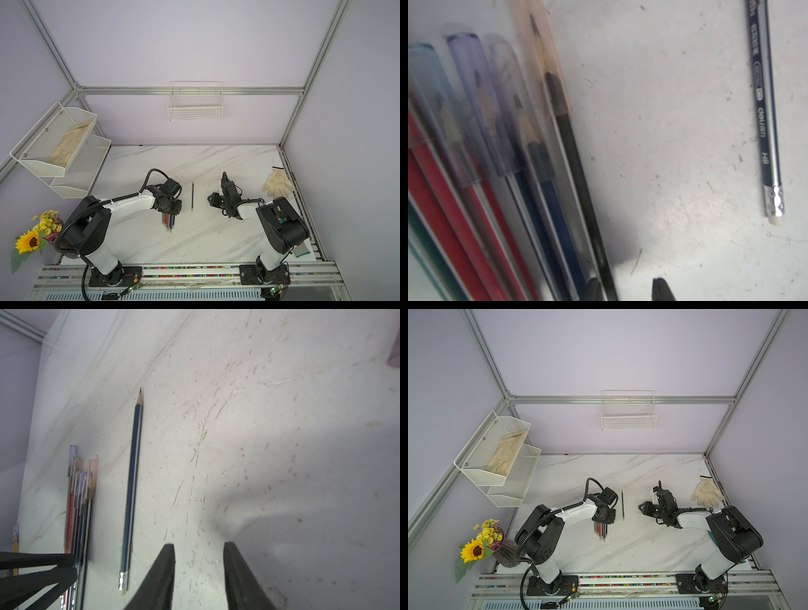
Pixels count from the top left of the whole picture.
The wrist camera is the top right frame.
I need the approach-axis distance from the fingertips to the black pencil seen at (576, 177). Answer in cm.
2.3 cm.
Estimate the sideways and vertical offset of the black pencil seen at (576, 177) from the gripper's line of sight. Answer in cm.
Left: 2.3 cm / up: 3.7 cm.
